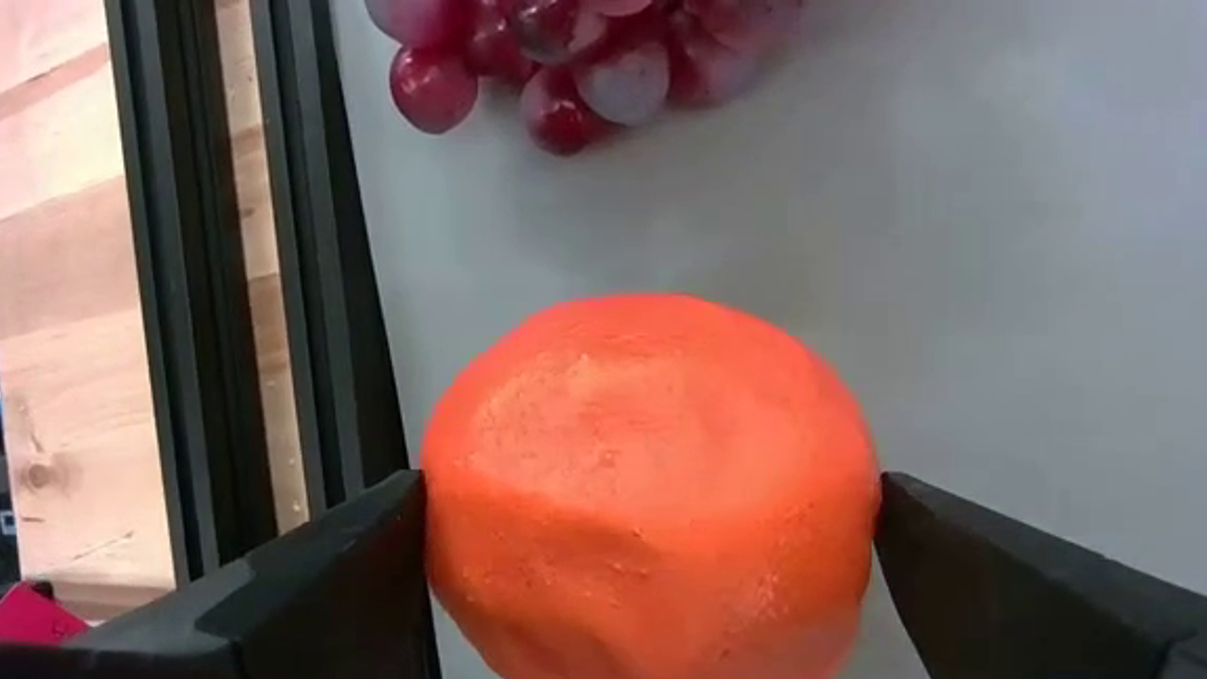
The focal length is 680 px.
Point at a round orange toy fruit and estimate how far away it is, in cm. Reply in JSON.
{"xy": [650, 457], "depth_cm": 8.8}
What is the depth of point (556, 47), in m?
0.117
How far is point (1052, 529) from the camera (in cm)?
11.9
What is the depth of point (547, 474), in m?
0.090
